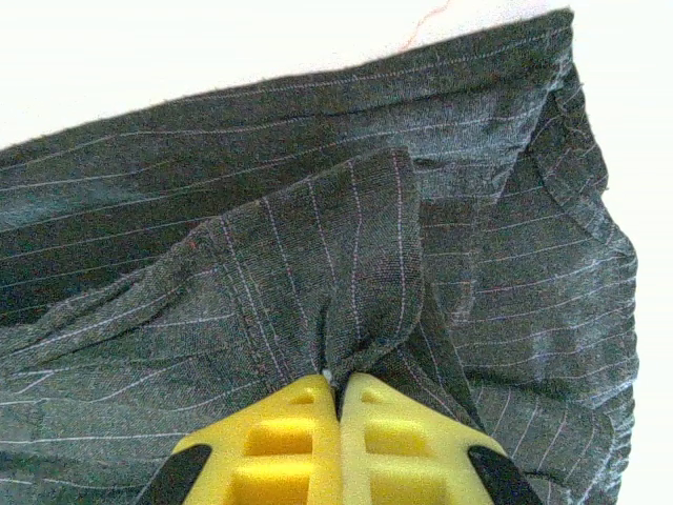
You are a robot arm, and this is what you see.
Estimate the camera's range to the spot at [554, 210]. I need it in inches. It's 6.1 in away.
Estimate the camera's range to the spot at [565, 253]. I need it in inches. Estimated at 6.2 in.
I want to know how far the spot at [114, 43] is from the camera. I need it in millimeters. Maybe 149 mm.
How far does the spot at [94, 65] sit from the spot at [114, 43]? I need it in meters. My estimate is 0.011 m.
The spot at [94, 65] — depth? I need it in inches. I'd say 6.0 in.
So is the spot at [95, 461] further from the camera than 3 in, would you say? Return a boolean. true
